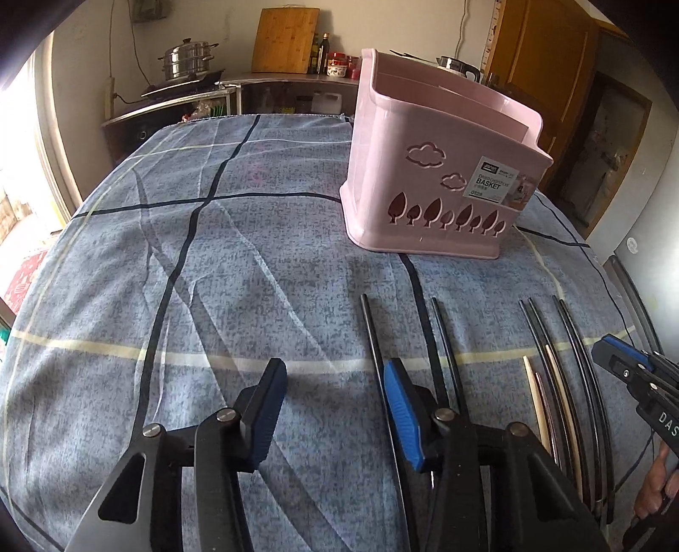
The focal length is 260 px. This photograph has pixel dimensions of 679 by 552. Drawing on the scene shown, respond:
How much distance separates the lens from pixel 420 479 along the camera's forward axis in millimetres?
99

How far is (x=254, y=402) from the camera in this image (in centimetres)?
8.2

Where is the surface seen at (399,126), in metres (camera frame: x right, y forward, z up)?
(0.035, 0.118, 0.094)

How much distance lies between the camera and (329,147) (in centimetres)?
29.4

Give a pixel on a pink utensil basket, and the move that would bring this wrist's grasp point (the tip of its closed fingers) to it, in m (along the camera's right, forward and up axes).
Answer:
(425, 191), offset (0.059, 0.025, 0.105)

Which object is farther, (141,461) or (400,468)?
(400,468)

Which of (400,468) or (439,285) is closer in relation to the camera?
(400,468)

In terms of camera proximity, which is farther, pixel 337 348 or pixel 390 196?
pixel 390 196

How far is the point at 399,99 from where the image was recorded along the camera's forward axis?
0.135 metres

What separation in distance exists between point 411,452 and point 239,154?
0.327 m

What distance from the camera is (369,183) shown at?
158 millimetres

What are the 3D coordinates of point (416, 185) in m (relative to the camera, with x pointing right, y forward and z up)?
(0.052, 0.152, 0.072)

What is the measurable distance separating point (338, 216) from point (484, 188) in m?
0.118

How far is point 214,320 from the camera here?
0.137 meters

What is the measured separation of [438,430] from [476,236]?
173 millimetres

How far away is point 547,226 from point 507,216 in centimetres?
19.1

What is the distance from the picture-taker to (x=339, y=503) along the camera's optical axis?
90 mm

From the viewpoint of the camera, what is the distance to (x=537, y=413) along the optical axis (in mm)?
120

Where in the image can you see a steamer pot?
(187, 60)
